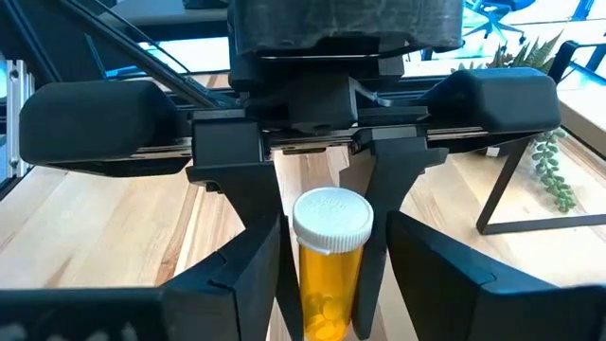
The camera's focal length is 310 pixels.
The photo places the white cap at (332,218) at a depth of 9.7 centimeters.
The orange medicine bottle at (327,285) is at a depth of 10.2 centimeters.
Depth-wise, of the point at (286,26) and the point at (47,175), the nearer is the point at (286,26).
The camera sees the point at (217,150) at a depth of 10.4 centimeters.
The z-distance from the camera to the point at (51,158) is 9.0 centimeters.
